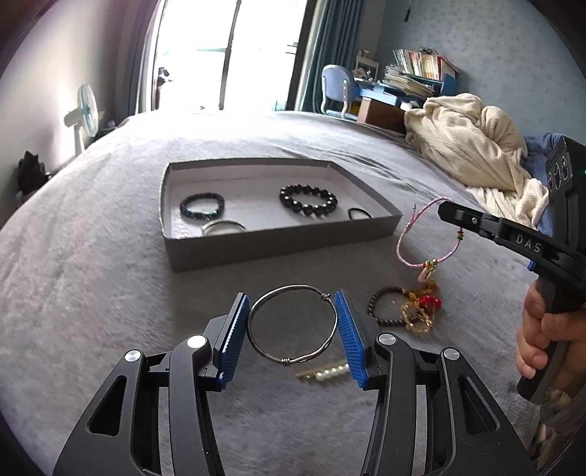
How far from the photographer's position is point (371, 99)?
104.3 centimetres

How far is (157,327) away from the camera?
13.4 centimetres

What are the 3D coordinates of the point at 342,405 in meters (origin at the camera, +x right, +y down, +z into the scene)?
(0.032, 0.105, 0.115)

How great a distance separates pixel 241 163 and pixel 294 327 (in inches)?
10.71

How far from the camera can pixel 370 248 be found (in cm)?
27.0

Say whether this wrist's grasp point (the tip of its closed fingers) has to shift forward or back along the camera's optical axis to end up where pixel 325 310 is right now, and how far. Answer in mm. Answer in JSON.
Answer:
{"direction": "forward", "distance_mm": 52}

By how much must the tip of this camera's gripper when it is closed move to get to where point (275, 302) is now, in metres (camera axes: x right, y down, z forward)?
(-0.014, 0.015, 0.048)

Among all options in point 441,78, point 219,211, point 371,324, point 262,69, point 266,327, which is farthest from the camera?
point 262,69

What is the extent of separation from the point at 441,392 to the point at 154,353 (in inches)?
6.30

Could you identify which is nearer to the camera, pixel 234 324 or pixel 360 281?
pixel 234 324

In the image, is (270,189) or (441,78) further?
(441,78)

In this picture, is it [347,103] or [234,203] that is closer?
[234,203]

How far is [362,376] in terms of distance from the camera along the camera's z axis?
6.5 centimetres

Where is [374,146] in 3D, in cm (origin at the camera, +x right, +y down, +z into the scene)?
(33.8, -39.8, 83.8)

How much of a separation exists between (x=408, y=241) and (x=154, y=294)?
0.318 meters

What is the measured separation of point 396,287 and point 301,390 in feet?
0.492

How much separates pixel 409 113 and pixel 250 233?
52.40 inches

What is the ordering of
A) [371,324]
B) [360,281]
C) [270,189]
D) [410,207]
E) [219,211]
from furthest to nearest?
[410,207], [270,189], [219,211], [360,281], [371,324]

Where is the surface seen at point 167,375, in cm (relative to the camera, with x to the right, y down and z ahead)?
(-4.4, 4.7, 6.0)

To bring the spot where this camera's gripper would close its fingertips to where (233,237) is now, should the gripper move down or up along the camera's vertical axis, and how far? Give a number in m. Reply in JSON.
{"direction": "up", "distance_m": 0.038}

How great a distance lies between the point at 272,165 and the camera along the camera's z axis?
366mm

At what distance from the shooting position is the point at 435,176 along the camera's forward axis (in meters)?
0.796

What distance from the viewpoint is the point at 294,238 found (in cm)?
21.8

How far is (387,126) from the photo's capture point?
1.145 meters

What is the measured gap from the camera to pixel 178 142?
1.533ft

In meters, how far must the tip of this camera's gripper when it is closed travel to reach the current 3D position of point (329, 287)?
0.082
